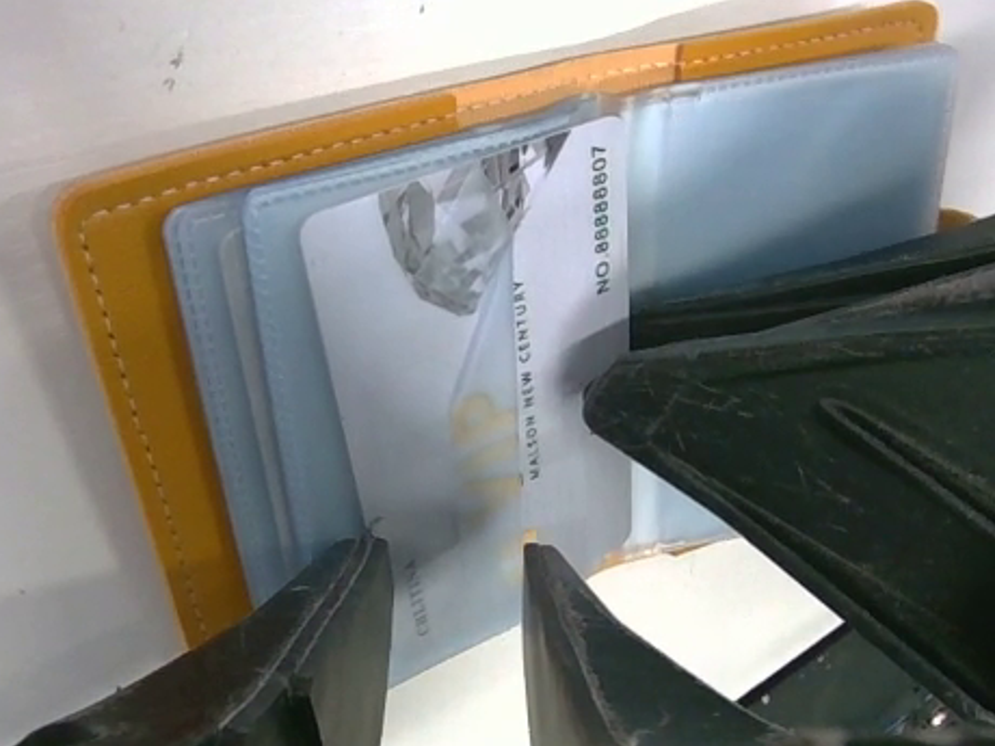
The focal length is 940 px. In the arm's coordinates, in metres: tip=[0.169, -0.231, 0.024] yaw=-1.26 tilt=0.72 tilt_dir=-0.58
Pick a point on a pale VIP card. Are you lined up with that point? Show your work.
Pale VIP card: pixel (463, 355)
Going straight down, the gripper lands at: (424, 535)
Gap right in the image ≈ 0.008 m
Gap up in the image ≈ 0.030 m
Image right, in the arm's axes = (cos(yaw), sin(yaw)) = (cos(-1.26), sin(-1.26)) = (0.306, -0.952)
Image up, in the arm's axes = (-sin(yaw), cos(yaw)) = (0.952, 0.306)
Move = gap right · image right + gap up · image up = 0.008 · (0.306, -0.952) + 0.030 · (0.952, 0.306) = (0.031, 0.002) m
Goal = tip + move = (0.169, -0.231) + (0.031, 0.002) = (0.200, -0.229) m
Length of the move = √(0.031² + 0.002²) = 0.031 m
Lined up (within 0.02 m)? 0.031 ≥ 0.02, so no
